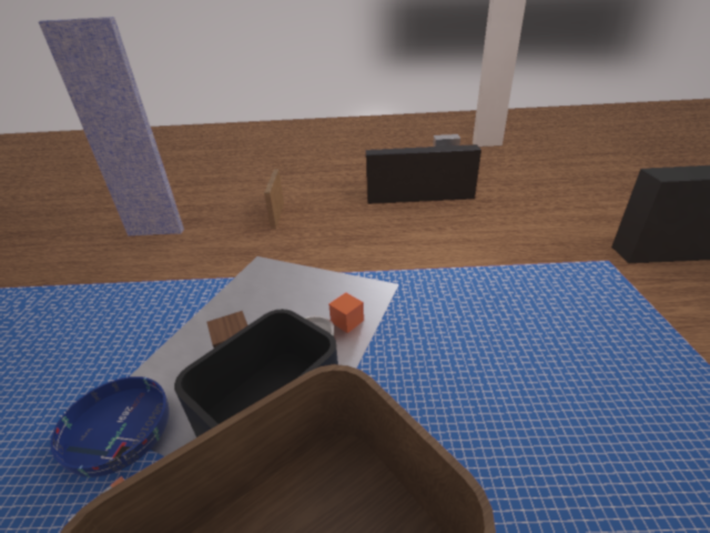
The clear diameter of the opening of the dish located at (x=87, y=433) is 110 mm.
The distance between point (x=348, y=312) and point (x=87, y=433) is 332 mm.
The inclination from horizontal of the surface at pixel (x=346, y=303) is 0 degrees.
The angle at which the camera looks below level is 34 degrees.
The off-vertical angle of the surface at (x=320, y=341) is 0 degrees.
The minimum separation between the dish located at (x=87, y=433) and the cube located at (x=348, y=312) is 229 mm.
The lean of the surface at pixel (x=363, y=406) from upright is 0 degrees.
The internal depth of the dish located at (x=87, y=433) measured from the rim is 18 mm.
